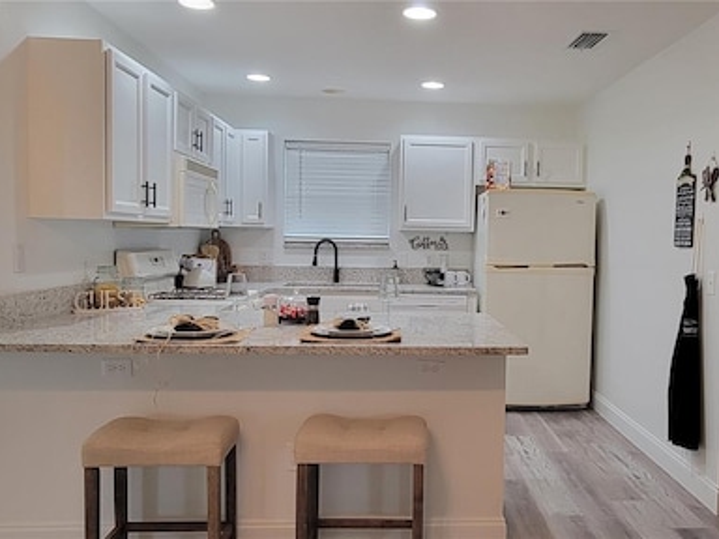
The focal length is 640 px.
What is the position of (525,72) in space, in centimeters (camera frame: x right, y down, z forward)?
(112, -133, 419)

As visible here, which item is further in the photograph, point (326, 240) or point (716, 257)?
point (326, 240)

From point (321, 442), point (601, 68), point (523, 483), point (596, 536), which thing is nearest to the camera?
point (321, 442)

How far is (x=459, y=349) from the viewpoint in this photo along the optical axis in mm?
2323

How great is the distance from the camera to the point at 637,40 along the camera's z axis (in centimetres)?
341

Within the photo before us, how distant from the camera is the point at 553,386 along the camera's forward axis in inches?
185

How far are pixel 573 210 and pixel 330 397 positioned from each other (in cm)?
281

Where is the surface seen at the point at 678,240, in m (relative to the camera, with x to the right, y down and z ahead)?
(1.77, -0.16, 3.34)

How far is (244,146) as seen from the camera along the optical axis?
5200 millimetres

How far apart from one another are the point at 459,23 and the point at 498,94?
1731mm

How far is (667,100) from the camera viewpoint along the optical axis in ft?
11.6

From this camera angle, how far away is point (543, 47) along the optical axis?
3.63 metres

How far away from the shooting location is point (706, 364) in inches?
120

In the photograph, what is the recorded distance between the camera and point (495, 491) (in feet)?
8.63

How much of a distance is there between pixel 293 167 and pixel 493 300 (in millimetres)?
2131

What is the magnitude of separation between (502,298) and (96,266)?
2.69m

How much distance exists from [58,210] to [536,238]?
3110mm

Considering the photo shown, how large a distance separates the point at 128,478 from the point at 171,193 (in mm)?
1607

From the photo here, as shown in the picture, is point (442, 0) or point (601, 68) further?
point (601, 68)

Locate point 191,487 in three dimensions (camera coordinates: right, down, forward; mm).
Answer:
(-677, 897, 2741)

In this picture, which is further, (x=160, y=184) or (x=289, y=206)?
(x=289, y=206)

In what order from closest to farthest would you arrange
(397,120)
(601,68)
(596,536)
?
1. (596,536)
2. (601,68)
3. (397,120)

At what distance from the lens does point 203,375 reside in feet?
8.79
